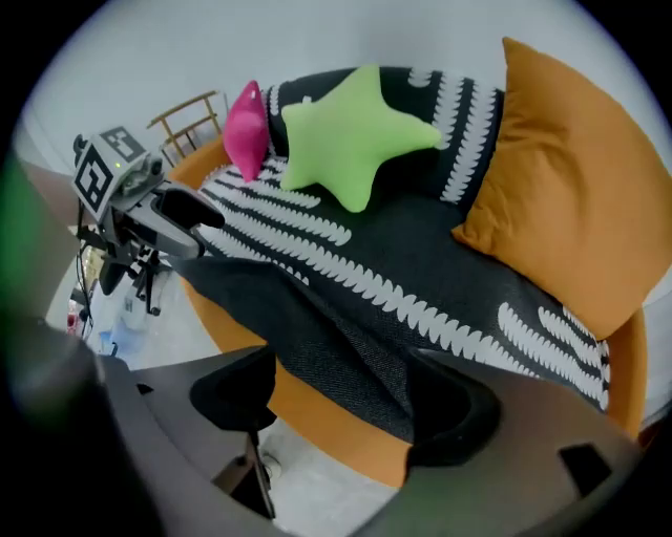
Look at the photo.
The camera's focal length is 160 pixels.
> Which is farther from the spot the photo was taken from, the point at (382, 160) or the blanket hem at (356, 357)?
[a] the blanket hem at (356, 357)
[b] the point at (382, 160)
[b] the point at (382, 160)
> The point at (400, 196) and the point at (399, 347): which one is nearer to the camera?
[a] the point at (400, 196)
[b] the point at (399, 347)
[b] the point at (399, 347)
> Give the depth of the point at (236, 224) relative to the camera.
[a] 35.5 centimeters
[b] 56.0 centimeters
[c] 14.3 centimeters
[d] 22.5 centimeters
[a] 35.5 centimeters
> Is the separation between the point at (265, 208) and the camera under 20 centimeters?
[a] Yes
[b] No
[b] No
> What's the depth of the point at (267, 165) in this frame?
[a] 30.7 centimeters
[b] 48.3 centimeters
[b] 48.3 centimeters
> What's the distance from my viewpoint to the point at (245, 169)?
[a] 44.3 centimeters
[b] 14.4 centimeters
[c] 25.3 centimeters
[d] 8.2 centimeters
[a] 44.3 centimeters
